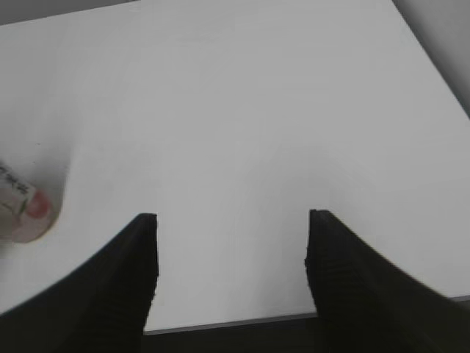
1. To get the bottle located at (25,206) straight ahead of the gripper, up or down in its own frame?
Move down.
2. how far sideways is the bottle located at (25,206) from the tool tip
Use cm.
I'd say 21 centimetres to the left.
